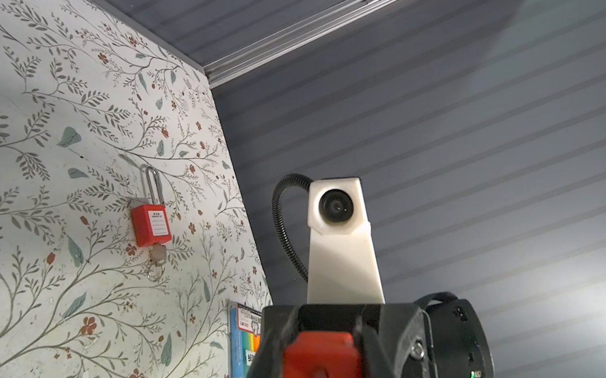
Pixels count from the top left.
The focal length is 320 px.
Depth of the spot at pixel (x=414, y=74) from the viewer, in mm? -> approx. 692 millimetres
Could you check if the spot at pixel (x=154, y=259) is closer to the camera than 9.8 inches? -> no
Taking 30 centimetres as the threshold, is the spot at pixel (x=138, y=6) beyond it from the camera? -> yes
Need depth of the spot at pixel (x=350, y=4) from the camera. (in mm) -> approx. 696 millimetres
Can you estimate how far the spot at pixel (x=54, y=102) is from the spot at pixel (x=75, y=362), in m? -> approx. 0.244 metres
